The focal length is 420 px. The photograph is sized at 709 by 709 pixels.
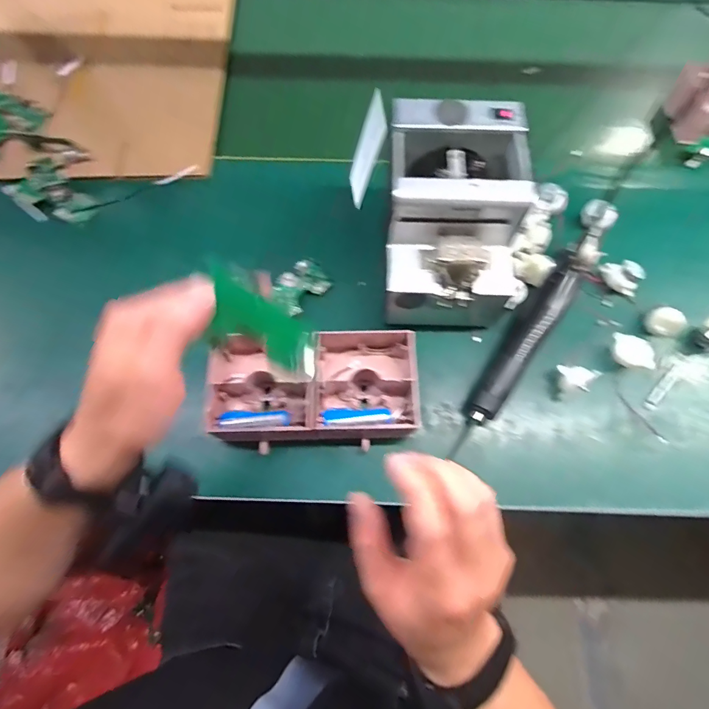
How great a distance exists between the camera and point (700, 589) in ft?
3.04

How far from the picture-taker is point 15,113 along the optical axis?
1.871 feet

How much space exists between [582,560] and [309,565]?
832 millimetres

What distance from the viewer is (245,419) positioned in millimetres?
414

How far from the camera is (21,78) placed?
599 millimetres

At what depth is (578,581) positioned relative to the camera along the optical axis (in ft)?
3.29

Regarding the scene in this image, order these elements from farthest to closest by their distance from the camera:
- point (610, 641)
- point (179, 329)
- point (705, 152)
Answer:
point (610, 641) → point (705, 152) → point (179, 329)

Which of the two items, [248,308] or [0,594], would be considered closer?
[248,308]

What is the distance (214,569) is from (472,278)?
401 millimetres

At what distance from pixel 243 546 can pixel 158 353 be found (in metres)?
0.31

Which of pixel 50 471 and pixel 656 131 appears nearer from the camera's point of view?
pixel 50 471

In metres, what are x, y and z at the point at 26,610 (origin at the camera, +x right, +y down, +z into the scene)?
(-0.247, 0.193, 0.315)

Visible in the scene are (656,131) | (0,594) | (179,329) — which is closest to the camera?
(179,329)

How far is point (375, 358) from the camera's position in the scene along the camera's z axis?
477 mm

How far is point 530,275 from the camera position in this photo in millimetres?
478

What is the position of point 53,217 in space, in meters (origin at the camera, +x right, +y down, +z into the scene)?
(-0.379, -0.173, 0.526)

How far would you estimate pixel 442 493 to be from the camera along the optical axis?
0.752ft

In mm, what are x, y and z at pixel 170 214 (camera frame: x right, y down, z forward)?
(-253, -193, 574)

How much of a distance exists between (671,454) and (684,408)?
55 millimetres

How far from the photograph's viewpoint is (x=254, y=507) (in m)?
0.46

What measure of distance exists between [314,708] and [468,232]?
0.46 metres

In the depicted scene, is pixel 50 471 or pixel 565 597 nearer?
pixel 50 471

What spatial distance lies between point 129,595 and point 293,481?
0.75 m
